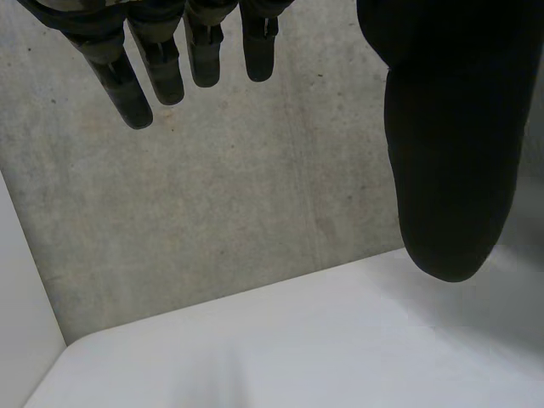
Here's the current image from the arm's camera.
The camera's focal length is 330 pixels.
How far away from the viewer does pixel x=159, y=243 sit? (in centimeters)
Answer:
70.1
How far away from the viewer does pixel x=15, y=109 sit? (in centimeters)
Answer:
61.2
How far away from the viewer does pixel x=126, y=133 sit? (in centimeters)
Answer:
65.2
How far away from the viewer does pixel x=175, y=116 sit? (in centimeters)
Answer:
66.4
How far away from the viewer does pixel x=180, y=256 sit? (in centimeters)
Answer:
71.4
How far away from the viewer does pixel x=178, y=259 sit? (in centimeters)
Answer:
71.4
